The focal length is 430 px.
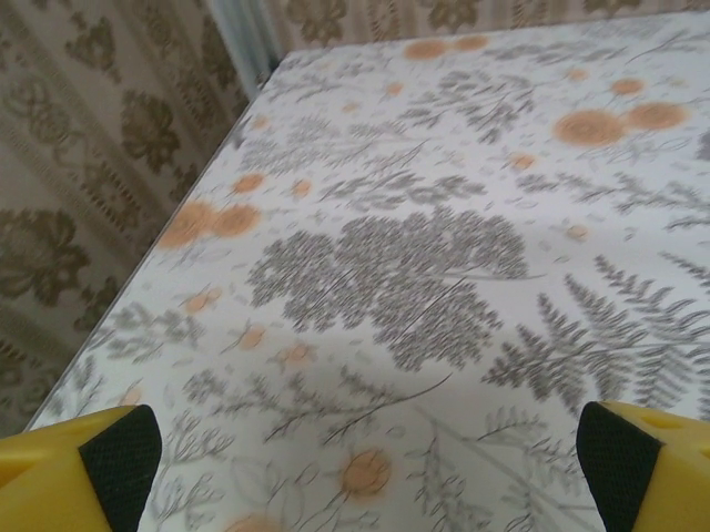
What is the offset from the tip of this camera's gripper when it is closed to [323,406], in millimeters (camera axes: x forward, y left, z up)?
(103, 18, -29)

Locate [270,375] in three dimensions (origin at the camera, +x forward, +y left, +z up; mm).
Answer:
(213, 44, -54)

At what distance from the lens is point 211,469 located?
0.189 meters

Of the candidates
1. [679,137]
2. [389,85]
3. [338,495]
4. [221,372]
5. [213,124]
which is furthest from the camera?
[213,124]

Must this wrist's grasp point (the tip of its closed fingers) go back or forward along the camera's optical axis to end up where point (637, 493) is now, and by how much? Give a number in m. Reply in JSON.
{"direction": "back", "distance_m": 0.019}

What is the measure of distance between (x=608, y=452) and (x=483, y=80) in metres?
0.323

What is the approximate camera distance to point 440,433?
7.03 inches

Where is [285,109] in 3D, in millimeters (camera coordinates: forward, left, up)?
(379, 64, 139)

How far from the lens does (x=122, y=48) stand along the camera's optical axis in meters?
0.339

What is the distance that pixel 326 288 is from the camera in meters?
0.241

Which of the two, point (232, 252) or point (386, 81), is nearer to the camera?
point (232, 252)

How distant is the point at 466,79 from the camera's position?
0.348 meters

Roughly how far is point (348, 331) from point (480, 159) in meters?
0.148

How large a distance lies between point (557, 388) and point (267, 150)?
267mm

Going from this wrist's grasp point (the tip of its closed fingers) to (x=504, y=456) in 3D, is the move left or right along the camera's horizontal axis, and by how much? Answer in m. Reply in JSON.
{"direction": "right", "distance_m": 0.055}

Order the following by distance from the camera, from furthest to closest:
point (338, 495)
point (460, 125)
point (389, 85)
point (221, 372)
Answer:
point (389, 85), point (460, 125), point (221, 372), point (338, 495)

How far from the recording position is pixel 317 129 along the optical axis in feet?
1.139

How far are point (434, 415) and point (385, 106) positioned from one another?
0.826 feet

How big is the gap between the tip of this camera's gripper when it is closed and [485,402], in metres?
0.106

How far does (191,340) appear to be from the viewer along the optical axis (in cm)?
23.7

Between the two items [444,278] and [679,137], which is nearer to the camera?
[444,278]

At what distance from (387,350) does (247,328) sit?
79mm

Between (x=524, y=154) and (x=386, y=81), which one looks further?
(x=386, y=81)

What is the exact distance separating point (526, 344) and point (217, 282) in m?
0.176

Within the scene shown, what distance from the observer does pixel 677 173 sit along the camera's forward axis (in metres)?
0.240

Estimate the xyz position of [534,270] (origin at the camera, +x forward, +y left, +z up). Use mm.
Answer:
(219, -89, -2)

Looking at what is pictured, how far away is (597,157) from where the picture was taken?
26.1 cm
